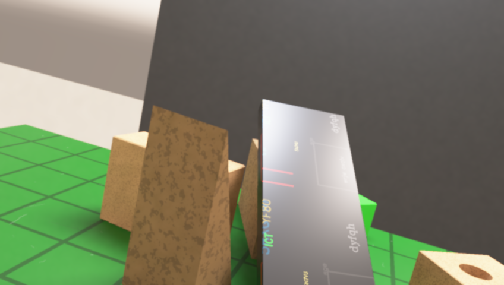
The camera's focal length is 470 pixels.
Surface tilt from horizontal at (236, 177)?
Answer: 90 degrees
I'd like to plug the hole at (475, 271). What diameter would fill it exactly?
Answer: 20 mm
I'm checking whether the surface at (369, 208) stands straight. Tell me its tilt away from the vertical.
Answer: 0 degrees
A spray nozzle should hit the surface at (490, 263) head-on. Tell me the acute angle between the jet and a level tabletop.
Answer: 90 degrees
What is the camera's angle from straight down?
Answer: 78 degrees
